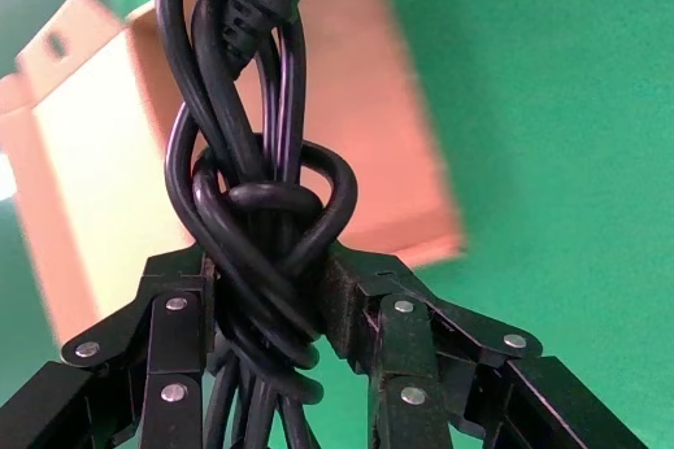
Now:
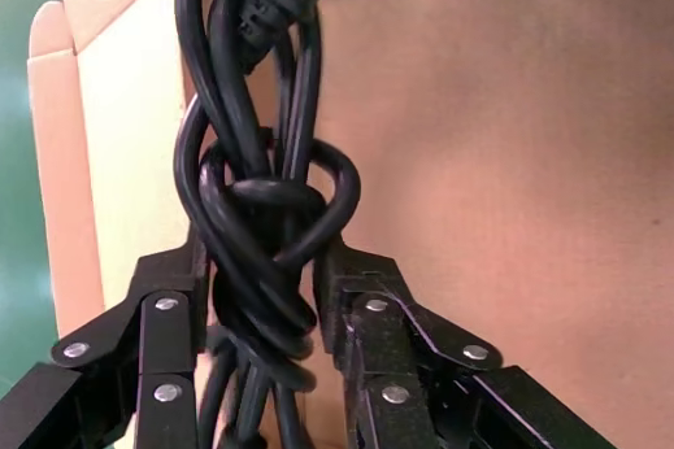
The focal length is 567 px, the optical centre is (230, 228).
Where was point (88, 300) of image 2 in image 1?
[79, 268]
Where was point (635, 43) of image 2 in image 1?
[364, 16]
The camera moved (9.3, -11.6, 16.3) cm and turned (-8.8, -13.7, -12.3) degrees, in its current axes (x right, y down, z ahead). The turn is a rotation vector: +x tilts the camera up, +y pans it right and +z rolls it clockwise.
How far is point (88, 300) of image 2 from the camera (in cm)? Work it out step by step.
Match in image 1: (79, 268)
Lens distortion: small
With the camera's turn undone = (79, 268) rotated by (8.8, 13.7, 12.3) degrees = (221, 163)
Disparity in y = 163 − 300 = -137 px
Pixels from centre = 163 − 228 = -65 px
Depth = (focal length × move down − pixels from centre × move ahead) ÷ disparity = (567 × (-11.6) − (-65) × 16.3) ÷ (-137) = (-6577.2 − (-1059.5)) ÷ (-137) = -5517.7 ÷ (-137) = 40.3 cm
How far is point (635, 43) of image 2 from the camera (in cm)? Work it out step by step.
Match in image 1: (364, 16)
Lens distortion: small
With the camera's turn undone = (364, 16) rotated by (8.8, 13.7, 12.3) degrees = (598, -63)
Disparity in y = -63 − 43 = -106 px
Pixels from centre = -63 − 228 = -291 px
Depth = (focal length × move down − pixels from centre × move ahead) ÷ disparity = (567 × (-11.6) − (-291) × 16.3) ÷ (-106) = (-6577.2 − (-4743.3)) ÷ (-106) = -1833.9 ÷ (-106) = 17.3 cm
